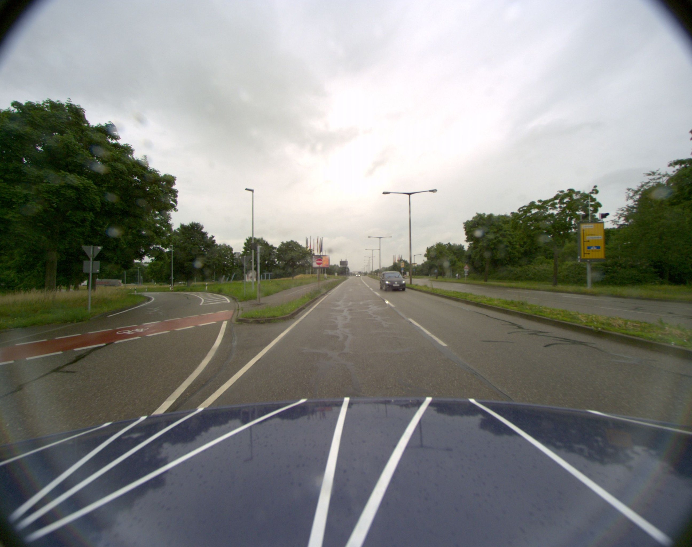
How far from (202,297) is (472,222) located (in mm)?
34507

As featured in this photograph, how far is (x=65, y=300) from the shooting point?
49.5 feet

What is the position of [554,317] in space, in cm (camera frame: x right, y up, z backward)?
(598, -120, -700)

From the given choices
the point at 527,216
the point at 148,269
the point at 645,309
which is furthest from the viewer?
the point at 148,269

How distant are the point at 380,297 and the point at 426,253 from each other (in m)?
48.2

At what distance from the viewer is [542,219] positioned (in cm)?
2220

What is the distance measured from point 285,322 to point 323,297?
9155 mm

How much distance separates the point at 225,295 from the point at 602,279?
121 feet

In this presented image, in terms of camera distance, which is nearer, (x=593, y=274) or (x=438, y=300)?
(x=438, y=300)

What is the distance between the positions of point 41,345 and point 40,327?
3.89m

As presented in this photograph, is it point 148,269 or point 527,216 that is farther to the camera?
point 148,269

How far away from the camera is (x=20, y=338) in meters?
8.03

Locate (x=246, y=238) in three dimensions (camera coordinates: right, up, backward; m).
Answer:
(-30.16, 11.24, -72.78)

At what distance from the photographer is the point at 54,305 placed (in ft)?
40.3

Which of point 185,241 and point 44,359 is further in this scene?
point 185,241

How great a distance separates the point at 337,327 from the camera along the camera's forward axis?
25.3 ft

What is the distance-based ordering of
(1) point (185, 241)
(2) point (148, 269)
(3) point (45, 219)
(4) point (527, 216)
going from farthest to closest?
(2) point (148, 269) > (1) point (185, 241) > (4) point (527, 216) > (3) point (45, 219)

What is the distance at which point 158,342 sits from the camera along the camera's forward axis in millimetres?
6727

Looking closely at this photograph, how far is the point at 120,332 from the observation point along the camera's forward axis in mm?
8401

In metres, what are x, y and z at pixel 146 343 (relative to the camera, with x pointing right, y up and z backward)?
(-5.51, -1.85, -6.67)

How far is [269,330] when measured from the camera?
24.4 feet

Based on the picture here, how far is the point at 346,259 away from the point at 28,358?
74.2 meters

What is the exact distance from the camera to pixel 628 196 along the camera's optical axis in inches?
914
